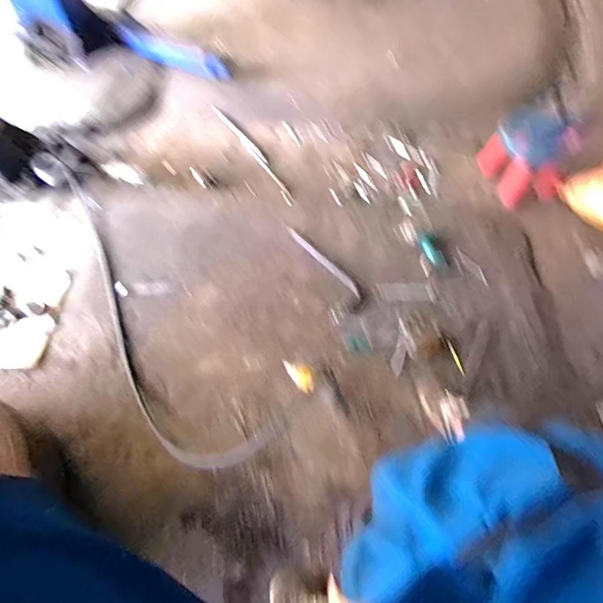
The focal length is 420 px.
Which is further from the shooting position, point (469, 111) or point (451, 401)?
point (469, 111)

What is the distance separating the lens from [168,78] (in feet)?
7.644

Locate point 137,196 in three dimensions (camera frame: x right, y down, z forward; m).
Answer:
(-0.759, -0.484, 1.952)

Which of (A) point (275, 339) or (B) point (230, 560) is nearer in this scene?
(B) point (230, 560)

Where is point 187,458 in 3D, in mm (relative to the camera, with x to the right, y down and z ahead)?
(-335, 462, 1241)

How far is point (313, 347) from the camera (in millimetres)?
1516

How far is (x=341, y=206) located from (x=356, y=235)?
269 millimetres

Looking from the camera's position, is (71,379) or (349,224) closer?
(71,379)

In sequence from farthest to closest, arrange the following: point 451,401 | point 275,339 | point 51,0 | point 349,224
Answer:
point 51,0
point 349,224
point 275,339
point 451,401

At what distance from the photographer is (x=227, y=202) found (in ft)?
6.244

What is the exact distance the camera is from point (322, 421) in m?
1.374

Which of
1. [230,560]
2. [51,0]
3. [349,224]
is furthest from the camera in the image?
[51,0]

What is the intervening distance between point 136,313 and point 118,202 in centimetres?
61.7

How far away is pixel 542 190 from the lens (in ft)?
6.889

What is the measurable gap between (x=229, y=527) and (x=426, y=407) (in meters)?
0.696

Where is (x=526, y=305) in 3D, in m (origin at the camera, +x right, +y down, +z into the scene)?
(0.881, 0.016, 1.651)

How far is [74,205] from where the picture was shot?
1.865m

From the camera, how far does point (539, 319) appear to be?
1.623 metres

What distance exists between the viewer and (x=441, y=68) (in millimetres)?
2321

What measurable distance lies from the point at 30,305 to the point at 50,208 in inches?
20.39

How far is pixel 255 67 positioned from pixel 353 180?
2.986 feet

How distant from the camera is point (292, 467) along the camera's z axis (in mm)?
1309

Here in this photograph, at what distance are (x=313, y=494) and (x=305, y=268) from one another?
843 millimetres
